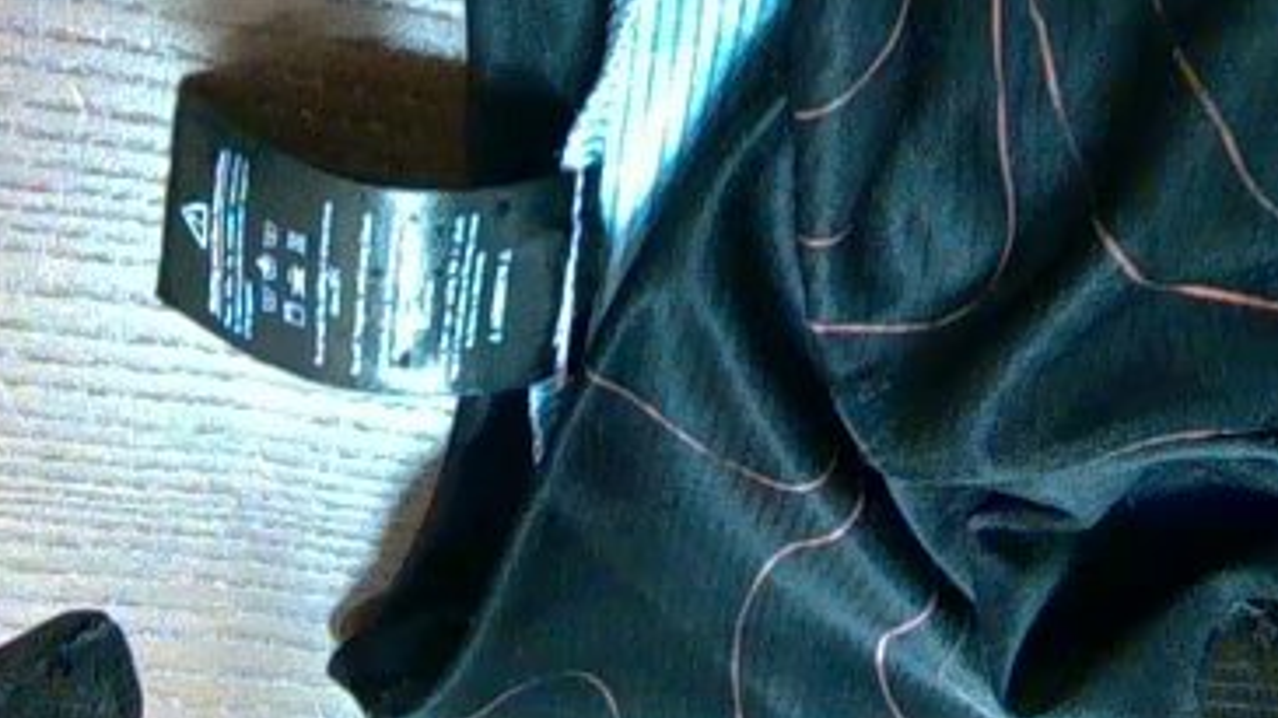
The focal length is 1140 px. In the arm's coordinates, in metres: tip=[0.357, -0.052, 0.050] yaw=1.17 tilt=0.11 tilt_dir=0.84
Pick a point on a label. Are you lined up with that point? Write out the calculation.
Label: pixel (386, 285)
Spot straight below the gripper: (620, 345)
Error right in the picture ≈ -0.027 m
Error up in the picture ≈ 0.012 m
Picture right, in the arm's axes = (cos(yaw), sin(yaw)) = (cos(1.17), sin(1.17)) = (0.390, 0.921)
Picture up, in the arm's axes = (-sin(yaw), cos(yaw)) = (-0.921, 0.390)
Move = error right × picture right + error up × picture up = -0.027 × (0.390, 0.921) + 0.012 × (-0.921, 0.390) = (-0.022, -0.020) m
Goal = tip + move = (0.357, -0.052) + (-0.022, -0.020) = (0.335, -0.072) m
Length of the move = √((-0.022)² + (-0.020)²) = 0.030 m
Lined up (within 0.02 m)? 0.030 ≥ 0.02, so no
